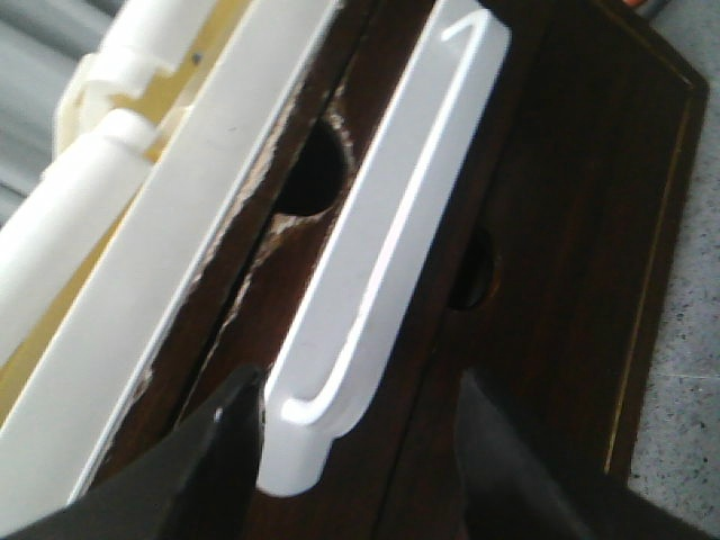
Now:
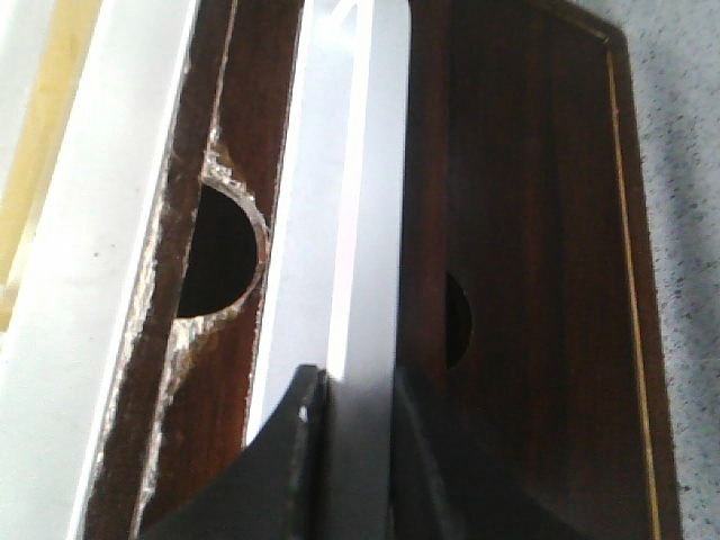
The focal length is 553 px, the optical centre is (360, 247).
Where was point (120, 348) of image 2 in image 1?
[232, 204]
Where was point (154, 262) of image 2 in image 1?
[275, 148]
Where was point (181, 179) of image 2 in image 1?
[311, 91]
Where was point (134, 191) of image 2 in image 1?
[271, 90]
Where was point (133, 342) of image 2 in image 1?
[243, 202]
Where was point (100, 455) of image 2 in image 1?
[197, 277]
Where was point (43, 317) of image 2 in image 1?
[183, 163]
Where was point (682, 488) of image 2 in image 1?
[632, 475]
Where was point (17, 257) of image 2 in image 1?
[173, 113]
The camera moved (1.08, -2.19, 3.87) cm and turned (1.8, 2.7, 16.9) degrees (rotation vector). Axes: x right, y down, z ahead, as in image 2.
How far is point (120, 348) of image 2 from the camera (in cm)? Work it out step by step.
In image 1: (232, 204)
Lens distortion: small
With the camera's turn undone = (232, 204) rotated by (-1.8, -2.7, -16.9) degrees = (200, 264)
Parallax in y = 264 - 348 = -84 px
Pixels from centre = 264 - 247 = 17 px
Depth = (focal length × move down - pixels from centre × move ahead) / parallax = (553 × (-2.19) - 17 × 3.87) / (-84) = (-1211.07 - 65.79) / (-84) = -1276.86 / (-84) = 15.2 cm
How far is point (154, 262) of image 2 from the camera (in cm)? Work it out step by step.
In image 1: (275, 148)
Lens distortion: small
With the camera's turn undone = (275, 148) rotated by (-1.8, -2.7, -16.9) degrees = (226, 198)
Parallax in x = 226 - 154 = 72 px
Pixels from centre = 226 - 360 = -134 px
Depth = (focal length × move right - pixels from centre × move ahead) / parallax = (553 × 1.08 - (-134) × 3.87) / 72 = (597.24 - (-518.58)) / 72 = 1115.82 / 72 = 15.5 cm
